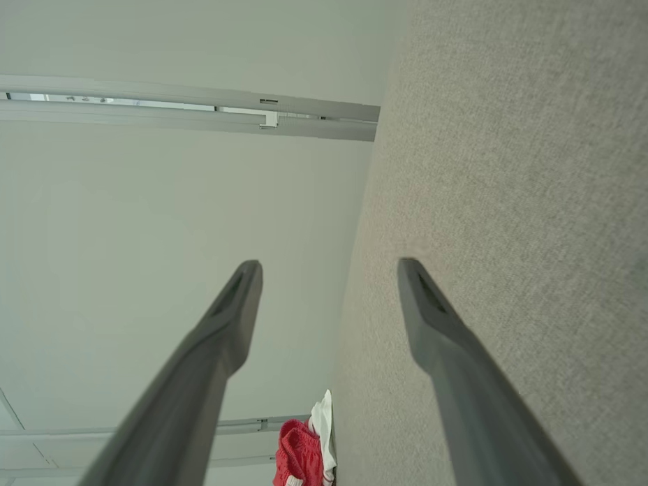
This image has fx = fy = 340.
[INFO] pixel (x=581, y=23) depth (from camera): 12.6 centimeters.
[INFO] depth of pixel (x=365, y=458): 36.5 centimeters.
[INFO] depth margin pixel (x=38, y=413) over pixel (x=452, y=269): 77.4 centimeters.
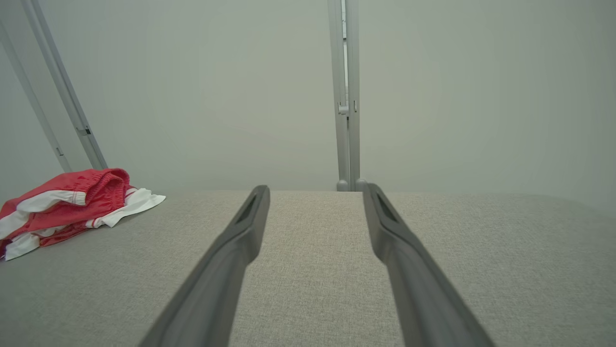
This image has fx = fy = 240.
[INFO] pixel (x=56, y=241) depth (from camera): 39.7 centimeters.
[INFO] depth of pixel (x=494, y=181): 68.8 centimeters.
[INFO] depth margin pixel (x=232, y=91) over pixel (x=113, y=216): 30.3 centimeters.
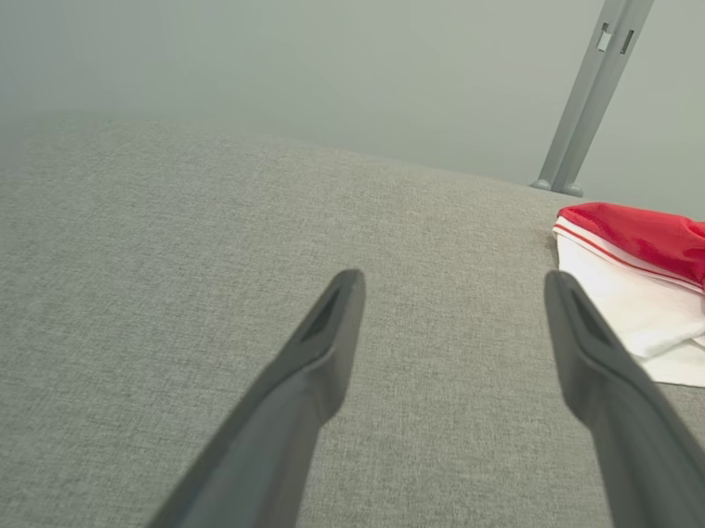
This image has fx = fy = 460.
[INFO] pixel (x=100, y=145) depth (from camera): 36.0 centimeters.
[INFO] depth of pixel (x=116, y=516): 16.4 centimeters.
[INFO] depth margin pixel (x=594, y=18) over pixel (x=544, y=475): 38.7 centimeters.
